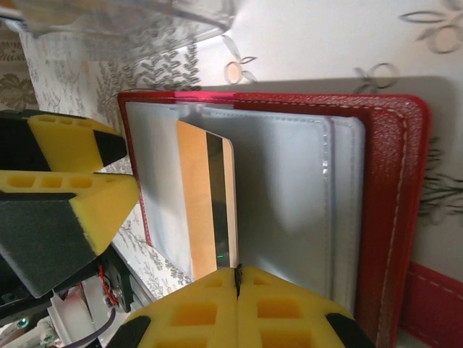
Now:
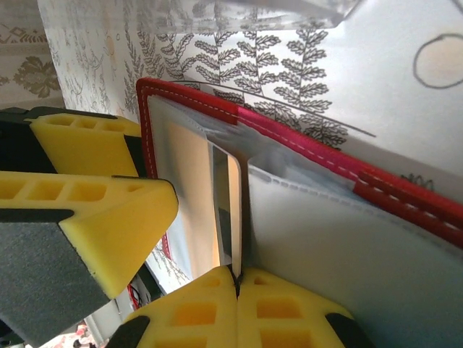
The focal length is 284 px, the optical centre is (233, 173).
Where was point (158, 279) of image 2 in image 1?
[127, 260]
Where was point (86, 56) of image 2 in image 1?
[64, 73]
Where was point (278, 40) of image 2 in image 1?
[180, 63]
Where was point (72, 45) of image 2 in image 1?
[52, 64]
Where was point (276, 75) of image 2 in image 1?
[181, 82]
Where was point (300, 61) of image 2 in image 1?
[190, 74]
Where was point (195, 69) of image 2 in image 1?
[142, 80]
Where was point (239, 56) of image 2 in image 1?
[164, 72]
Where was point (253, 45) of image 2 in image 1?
[170, 65]
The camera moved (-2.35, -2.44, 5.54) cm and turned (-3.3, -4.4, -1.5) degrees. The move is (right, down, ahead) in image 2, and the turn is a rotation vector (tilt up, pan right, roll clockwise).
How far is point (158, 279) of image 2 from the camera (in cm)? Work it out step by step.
Same point in image 1: (127, 260)
Lens distortion: small
With the camera's turn undone = (127, 260) rotated by (3.3, 4.4, 1.5) degrees = (151, 238)
Parallax in y = 238 - 279 = -41 px
Pixels from centre = 238 - 173 = 65 px
Depth = (focal length * move down - pixels from centre * move ahead) / parallax = (284 * (-2.44) - 65 * 5.54) / (-41) = (-692.96 - 360.1) / (-41) = -1053.06 / (-41) = 25.7 cm
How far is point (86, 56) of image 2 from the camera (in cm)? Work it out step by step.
Same point in image 1: (64, 73)
Lens distortion: small
With the camera's turn undone = (64, 73) rotated by (3.3, 4.4, 1.5) degrees = (92, 55)
Parallax in x = 92 - 86 = 6 px, too small to triangulate
Depth by eye ~ 23.5 cm
